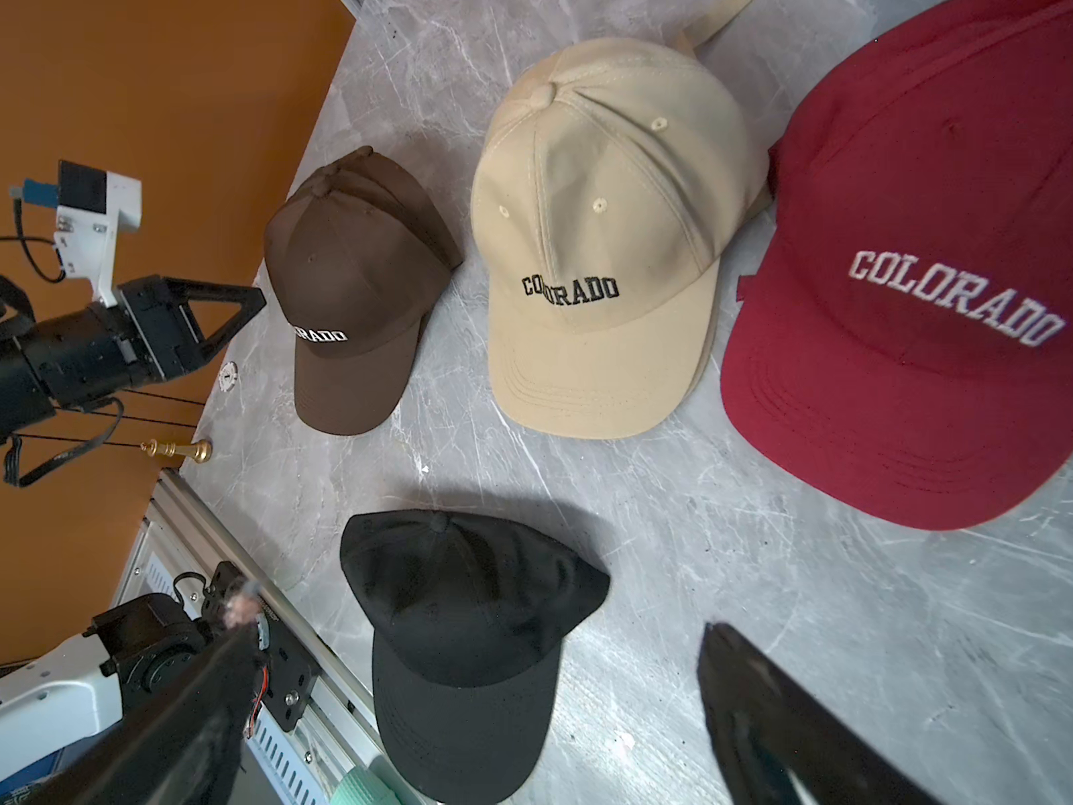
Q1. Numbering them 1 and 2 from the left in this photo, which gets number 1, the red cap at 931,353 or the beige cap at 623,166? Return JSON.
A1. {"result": "the beige cap"}

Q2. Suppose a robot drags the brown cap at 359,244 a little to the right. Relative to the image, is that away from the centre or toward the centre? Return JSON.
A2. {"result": "toward the centre"}

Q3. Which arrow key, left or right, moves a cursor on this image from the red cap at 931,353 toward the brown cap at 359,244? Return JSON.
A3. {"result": "left"}

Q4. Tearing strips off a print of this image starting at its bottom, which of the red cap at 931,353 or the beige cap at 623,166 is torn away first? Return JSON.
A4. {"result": "the red cap"}

